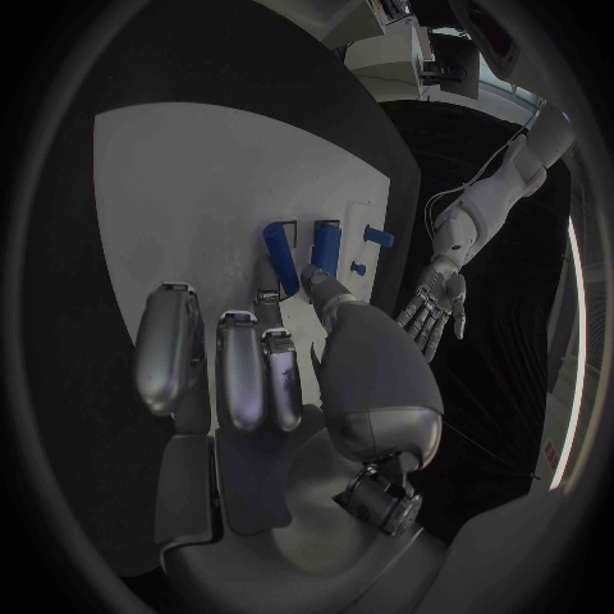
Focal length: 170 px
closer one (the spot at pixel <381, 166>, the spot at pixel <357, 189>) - the spot at pixel <357, 189>
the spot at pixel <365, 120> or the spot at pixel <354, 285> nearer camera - the spot at pixel <365, 120>
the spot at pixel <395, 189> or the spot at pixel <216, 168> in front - the spot at pixel <216, 168>
